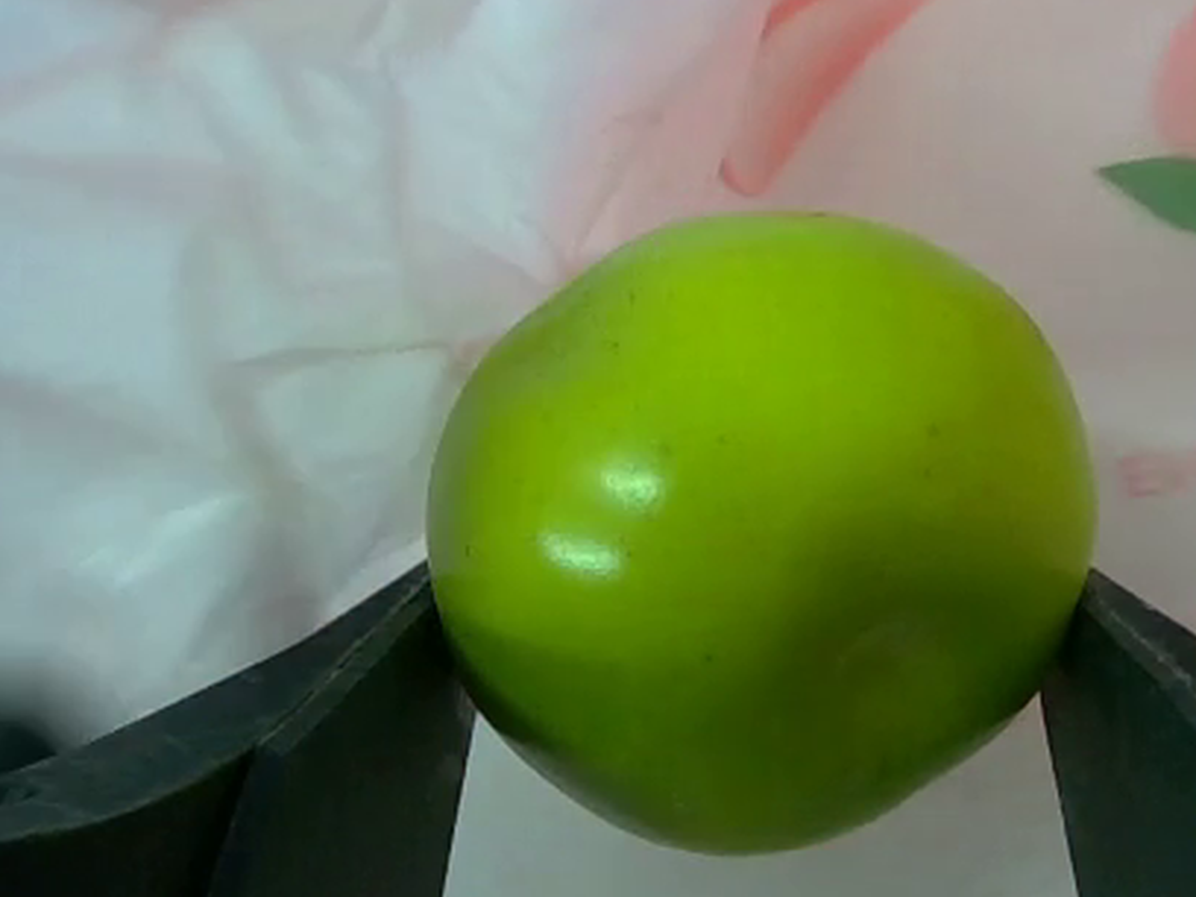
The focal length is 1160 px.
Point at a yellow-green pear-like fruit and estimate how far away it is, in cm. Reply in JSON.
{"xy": [760, 517], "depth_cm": 10.9}
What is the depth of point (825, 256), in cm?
12.1
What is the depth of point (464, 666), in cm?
12.6
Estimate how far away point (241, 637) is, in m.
0.222
